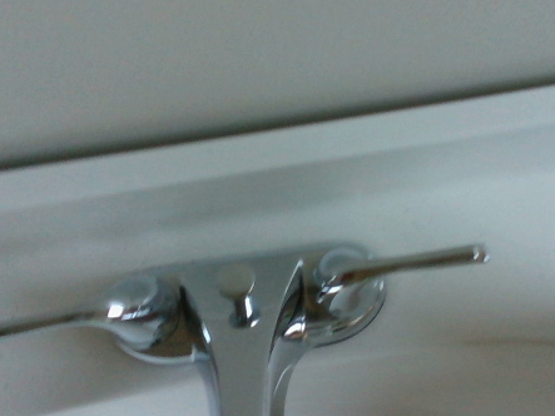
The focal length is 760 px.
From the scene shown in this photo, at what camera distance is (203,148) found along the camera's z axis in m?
0.35

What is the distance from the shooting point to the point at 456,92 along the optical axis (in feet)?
1.20

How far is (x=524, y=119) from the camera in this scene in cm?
34.5

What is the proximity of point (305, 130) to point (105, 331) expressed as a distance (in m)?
0.15

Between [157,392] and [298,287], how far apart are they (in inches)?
3.75

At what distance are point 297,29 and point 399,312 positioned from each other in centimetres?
15.8

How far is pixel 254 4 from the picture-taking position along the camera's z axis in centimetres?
31.4

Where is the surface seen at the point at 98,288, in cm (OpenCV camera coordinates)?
(-9.4, 4.3, 40.7)

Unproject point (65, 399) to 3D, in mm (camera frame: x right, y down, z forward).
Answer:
(-109, 99, 399)

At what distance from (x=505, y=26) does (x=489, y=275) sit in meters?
0.14

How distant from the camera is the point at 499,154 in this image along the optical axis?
38.0 cm

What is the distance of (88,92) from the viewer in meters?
0.35

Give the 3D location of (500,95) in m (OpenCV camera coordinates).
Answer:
(0.102, -0.052, 0.347)

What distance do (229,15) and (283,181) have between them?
88mm

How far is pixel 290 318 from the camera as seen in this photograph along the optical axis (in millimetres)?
369

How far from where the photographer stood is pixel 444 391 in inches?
15.18

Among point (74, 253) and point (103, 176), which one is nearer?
point (103, 176)

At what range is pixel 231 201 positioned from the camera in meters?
0.39

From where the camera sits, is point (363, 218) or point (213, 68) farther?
point (363, 218)

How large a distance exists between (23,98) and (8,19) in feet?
0.14
